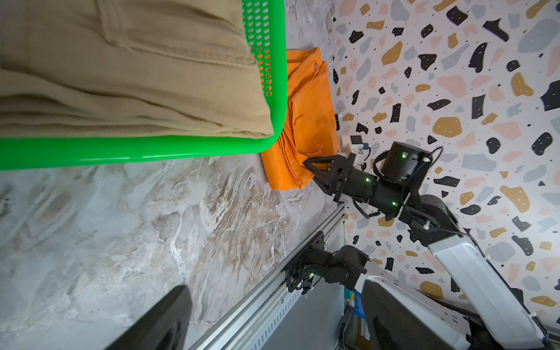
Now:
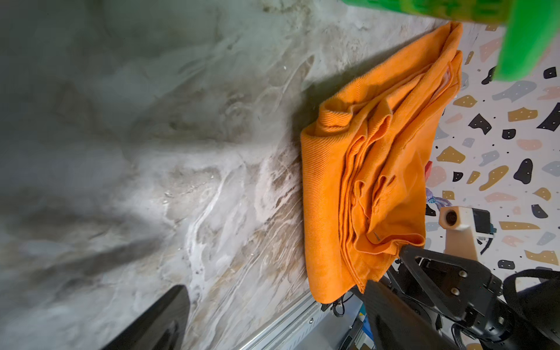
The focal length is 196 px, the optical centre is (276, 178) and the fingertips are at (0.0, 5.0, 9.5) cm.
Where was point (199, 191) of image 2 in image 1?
[171, 223]
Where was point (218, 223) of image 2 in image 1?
[185, 237]
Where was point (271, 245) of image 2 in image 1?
[221, 245]
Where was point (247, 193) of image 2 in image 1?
[196, 219]
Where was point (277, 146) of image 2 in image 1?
[205, 193]
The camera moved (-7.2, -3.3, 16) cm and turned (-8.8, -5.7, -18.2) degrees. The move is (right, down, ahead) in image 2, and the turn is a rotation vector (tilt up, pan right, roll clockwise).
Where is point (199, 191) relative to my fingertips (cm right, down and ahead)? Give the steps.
In image 1: (171, 223)
Lens distortion: small, but non-square pixels can throw off triangulation
Depth ≈ 11.1 cm
Right of the camera = (x − centre x) × depth ÷ focal length = (199 − 276) × 11.1 ÷ 196 = -4.4 cm
Down from the camera = (y − centre y) × depth ÷ focal length = (191 − 178) × 11.1 ÷ 196 = 0.7 cm
Offset = (right, down, depth) − fingertips = (-4.4, 0.7, 11.1) − (0.0, 5.0, 9.5) = (-4.4, -4.3, 1.6) cm
Would the fingertips close on that exact spot? no
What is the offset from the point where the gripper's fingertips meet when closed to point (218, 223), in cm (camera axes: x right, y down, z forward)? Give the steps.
In image 1: (185, 237)
Lens distortion: small, but non-square pixels can throw off triangulation
Depth ≈ 12.9 cm
Right of the camera ≈ -3.8 cm
Down from the camera ≈ 2.7 cm
Offset = (right, down, depth) − fingertips = (-3.8, 2.7, 12.9) − (0.0, 5.0, 9.5) = (-3.8, -2.3, 3.4) cm
Would the fingertips close on that exact spot? no
